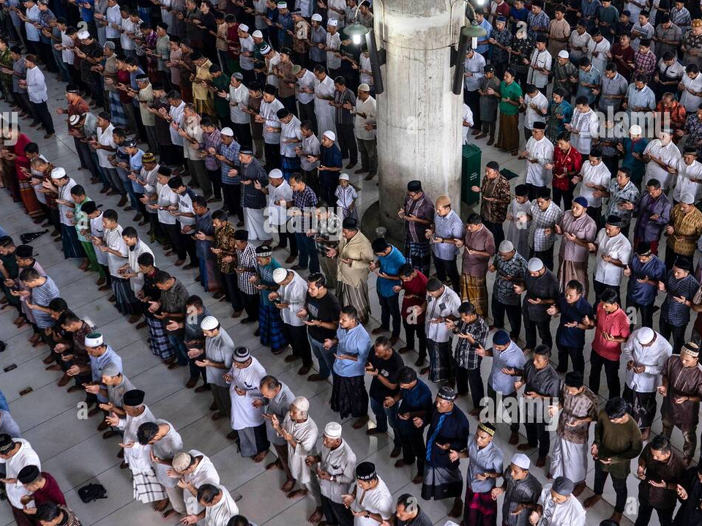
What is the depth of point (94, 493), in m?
8.805
